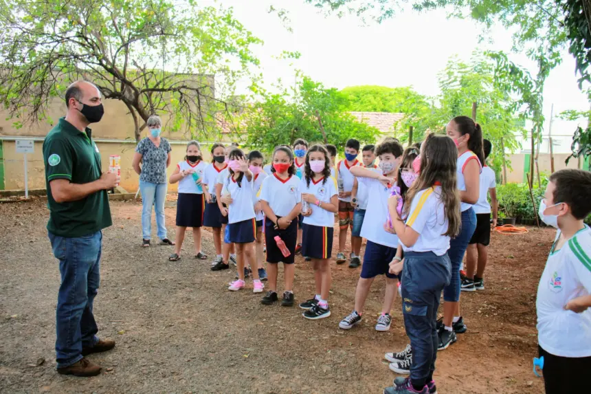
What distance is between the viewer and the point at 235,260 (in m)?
7.18

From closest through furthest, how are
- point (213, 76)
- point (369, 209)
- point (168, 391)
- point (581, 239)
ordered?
point (581, 239) → point (168, 391) → point (369, 209) → point (213, 76)

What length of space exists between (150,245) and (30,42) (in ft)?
25.0

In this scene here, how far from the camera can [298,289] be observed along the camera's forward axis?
5.83 m

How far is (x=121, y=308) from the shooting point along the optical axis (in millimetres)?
4863

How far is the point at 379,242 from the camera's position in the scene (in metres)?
4.20

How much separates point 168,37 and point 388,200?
1228 cm

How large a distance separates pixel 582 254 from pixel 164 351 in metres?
3.20

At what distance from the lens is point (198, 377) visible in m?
3.40

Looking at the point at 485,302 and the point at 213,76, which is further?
the point at 213,76

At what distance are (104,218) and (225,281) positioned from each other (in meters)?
2.70

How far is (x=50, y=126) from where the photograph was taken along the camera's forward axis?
16828 mm

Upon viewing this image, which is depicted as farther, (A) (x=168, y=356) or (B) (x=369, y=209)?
(B) (x=369, y=209)

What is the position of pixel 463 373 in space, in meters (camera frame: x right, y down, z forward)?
(1.35, 1.41, 3.56)

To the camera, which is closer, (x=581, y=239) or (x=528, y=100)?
(x=581, y=239)

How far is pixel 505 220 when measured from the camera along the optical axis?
38.0 feet

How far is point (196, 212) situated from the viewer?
7.05 metres

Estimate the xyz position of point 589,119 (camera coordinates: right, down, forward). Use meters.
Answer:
(4.70, -1.24, 7.07)

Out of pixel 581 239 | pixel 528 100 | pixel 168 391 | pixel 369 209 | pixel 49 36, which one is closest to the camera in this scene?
pixel 581 239

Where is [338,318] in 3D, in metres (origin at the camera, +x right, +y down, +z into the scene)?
(0.46, 1.30, 4.76)

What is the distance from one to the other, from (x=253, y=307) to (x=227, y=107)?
11322mm

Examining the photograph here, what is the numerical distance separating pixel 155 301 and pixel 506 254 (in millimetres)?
6371

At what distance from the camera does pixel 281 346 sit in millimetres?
4023
